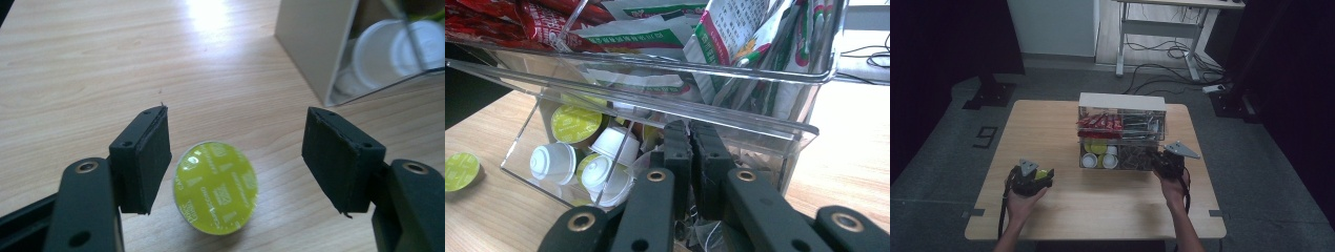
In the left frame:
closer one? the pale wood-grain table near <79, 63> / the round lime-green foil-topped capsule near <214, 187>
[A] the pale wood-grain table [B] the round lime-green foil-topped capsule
B

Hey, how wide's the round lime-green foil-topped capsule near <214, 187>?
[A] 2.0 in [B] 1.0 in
A

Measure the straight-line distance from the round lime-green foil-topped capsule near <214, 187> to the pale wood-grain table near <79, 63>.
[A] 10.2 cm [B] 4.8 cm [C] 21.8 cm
C

